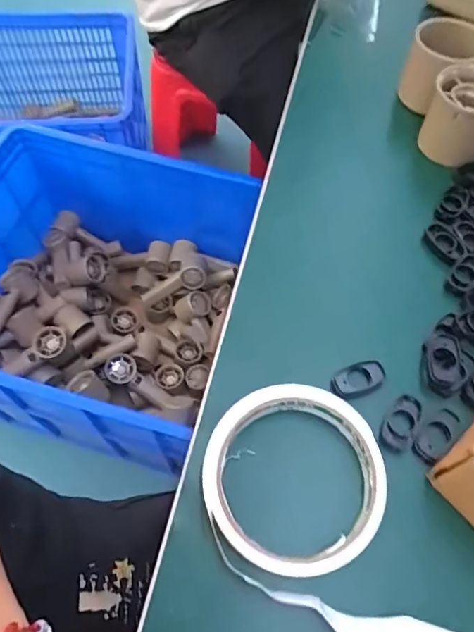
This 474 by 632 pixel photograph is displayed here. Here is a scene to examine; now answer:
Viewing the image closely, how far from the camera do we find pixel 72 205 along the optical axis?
1054 mm

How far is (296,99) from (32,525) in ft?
1.357

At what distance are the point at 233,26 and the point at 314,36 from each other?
1.095 ft

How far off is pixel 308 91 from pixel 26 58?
102.8 centimetres

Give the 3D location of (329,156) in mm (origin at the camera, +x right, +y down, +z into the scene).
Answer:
(78, -136, 406)

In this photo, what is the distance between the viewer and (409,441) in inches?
10.55

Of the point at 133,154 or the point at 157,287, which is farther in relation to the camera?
the point at 157,287

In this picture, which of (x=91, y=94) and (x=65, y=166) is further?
(x=91, y=94)

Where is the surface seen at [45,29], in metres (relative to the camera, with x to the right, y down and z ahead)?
(-0.435, -0.651, 1.091)

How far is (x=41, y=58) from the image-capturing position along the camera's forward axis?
116.7 cm

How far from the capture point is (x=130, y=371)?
91.1 centimetres

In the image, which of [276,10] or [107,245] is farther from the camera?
[107,245]

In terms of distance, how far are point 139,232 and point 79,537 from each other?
815 mm

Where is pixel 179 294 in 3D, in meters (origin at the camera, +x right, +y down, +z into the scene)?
(-0.117, -0.045, 0.992)

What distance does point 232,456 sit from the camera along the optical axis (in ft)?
0.867

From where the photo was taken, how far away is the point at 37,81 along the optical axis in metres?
1.223

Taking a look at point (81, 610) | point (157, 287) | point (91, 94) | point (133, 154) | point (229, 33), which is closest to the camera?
point (81, 610)

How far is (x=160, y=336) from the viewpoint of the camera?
103.4cm

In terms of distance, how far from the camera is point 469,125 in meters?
0.351

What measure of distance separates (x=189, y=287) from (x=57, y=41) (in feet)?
2.239

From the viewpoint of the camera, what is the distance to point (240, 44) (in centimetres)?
72.4

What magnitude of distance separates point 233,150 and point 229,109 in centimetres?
59.9

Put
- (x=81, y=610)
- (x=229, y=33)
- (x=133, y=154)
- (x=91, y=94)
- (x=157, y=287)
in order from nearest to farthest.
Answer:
1. (x=81, y=610)
2. (x=229, y=33)
3. (x=133, y=154)
4. (x=157, y=287)
5. (x=91, y=94)
